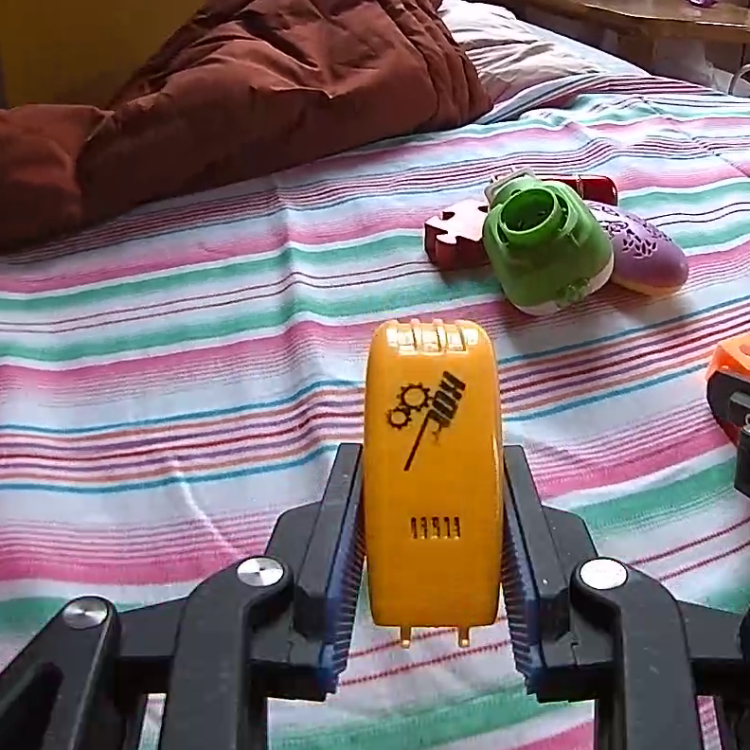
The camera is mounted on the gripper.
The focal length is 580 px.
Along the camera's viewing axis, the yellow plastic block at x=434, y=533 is 0.094 m out.
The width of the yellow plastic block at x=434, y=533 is 0.024 m.
